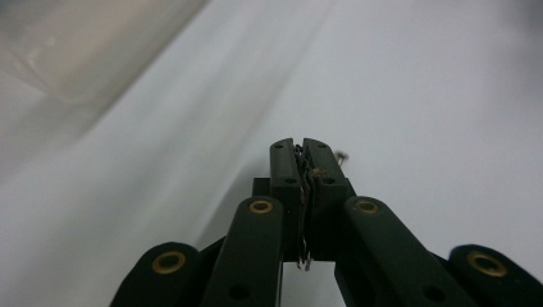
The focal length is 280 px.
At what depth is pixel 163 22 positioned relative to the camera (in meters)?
0.163

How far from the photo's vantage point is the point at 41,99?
0.134 metres

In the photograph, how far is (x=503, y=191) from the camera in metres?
0.140

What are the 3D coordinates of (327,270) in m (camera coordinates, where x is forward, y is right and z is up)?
(0.115, 0.023, -0.049)

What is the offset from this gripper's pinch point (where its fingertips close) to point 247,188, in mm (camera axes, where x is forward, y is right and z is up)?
(13, -20, -8)

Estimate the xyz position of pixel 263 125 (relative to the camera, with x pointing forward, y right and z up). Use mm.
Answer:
(141, -4, 14)

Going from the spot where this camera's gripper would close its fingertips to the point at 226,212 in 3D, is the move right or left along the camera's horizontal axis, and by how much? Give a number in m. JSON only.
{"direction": "left", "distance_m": 0.029}

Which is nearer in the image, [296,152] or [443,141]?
[296,152]

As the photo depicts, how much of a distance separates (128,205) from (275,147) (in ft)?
0.221

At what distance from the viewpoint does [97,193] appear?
0.118 meters

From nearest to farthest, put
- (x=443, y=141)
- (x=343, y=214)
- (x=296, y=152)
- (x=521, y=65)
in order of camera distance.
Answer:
(x=343, y=214)
(x=296, y=152)
(x=443, y=141)
(x=521, y=65)

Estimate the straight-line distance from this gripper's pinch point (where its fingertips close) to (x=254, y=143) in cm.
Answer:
3.2

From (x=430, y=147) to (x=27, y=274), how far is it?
0.187 metres

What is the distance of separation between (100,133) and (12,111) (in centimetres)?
4.3

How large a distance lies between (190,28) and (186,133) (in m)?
0.071

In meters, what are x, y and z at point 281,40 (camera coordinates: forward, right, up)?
(0.167, 0.006, 0.068)

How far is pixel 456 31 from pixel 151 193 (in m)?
0.216

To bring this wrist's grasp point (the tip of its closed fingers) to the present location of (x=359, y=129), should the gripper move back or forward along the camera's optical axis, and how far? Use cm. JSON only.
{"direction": "forward", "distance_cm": 3.3}

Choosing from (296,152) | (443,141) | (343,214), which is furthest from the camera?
(443,141)

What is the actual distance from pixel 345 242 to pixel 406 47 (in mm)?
153

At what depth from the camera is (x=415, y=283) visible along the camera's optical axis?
0.158ft

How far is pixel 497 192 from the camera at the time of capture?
14.0 cm

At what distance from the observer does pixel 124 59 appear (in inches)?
5.86

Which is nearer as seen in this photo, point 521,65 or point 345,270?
point 345,270

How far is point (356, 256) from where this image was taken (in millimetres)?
64

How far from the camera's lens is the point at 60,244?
0.108 meters
